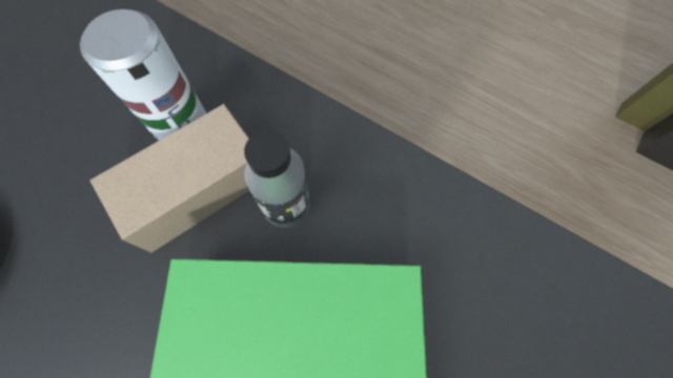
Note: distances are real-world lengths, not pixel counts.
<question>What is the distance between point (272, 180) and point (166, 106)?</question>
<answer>11.9 centimeters</answer>
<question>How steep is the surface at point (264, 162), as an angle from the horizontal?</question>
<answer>0°</answer>
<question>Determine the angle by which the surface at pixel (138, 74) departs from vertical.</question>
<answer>0°</answer>
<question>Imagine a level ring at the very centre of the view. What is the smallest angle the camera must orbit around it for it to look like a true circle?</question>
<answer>21°</answer>
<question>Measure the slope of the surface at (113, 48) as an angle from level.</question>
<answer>0°</answer>
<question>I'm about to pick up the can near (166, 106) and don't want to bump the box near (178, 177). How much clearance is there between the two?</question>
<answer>0.6 centimeters</answer>
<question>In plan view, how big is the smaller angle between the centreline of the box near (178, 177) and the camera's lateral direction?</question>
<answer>36°</answer>
